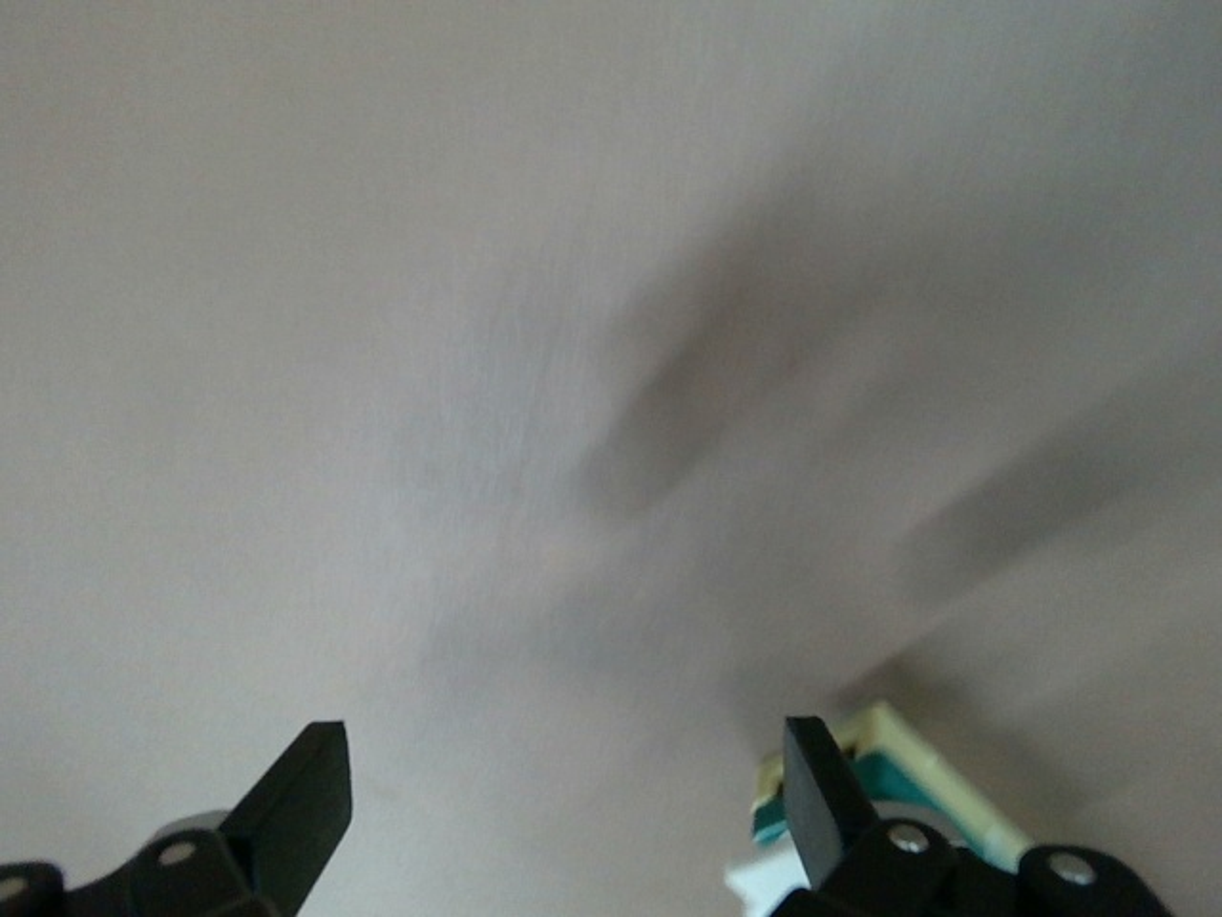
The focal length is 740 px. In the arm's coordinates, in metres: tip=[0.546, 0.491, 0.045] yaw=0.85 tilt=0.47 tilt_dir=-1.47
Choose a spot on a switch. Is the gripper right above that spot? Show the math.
Switch: at (896, 765)
Where the gripper would land: (629, 608)
Error right in the picture ≈ 0.072 m
Error up in the picture ≈ -0.020 m
Picture right, in the arm's axes = (cos(yaw), sin(yaw)) = (cos(0.85), sin(0.85)) = (0.660, 0.751)
Picture up, in the arm's axes = (-sin(yaw), cos(yaw)) = (-0.751, 0.660)
Move = error right × picture right + error up × picture up = 0.072 × (0.660, 0.751) + (-0.020) × (-0.751, 0.660) = (0.063, 0.041) m
Goal = tip + move = (0.546, 0.491) + (0.063, 0.041) = (0.609, 0.532) m
Length of the move = √(0.063² + 0.041²) = 0.075 m
Lined up (within 0.02 m)? 0.075 ≥ 0.02, so no
